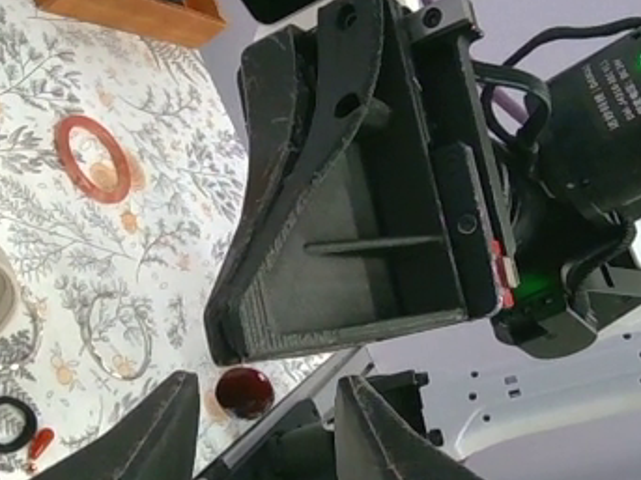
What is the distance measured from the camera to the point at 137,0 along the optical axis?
658 mm

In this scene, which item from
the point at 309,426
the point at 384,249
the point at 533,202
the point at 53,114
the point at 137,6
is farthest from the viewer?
the point at 137,6

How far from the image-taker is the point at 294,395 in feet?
2.293

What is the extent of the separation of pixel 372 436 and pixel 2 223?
41.0 centimetres

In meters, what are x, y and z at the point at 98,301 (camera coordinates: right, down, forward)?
(-0.158, 0.044, 0.505)

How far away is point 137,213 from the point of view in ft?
1.957

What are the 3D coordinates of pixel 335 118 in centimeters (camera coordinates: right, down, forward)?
(0.4, -3.2, 19.8)

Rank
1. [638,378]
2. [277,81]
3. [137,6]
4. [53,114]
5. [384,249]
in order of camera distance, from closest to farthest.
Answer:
[384,249] < [277,81] < [638,378] < [53,114] < [137,6]

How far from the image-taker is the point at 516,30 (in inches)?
31.39

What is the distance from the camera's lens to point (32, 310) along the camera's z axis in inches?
17.55

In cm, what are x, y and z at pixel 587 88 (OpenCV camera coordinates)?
(9.6, -5.4, 27.3)

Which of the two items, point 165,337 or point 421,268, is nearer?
point 421,268

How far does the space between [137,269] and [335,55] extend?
387 millimetres

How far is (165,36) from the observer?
0.759 metres

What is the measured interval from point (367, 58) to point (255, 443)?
45.2 centimetres

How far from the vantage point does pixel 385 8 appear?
0.725 feet

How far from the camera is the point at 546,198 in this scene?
1.009 feet

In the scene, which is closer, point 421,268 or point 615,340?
point 421,268

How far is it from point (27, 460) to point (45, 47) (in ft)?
1.111

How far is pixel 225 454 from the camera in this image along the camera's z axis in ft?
1.835

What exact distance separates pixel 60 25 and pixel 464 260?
0.516 meters

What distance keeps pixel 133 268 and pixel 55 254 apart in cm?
8.2

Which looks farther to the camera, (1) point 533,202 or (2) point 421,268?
(1) point 533,202
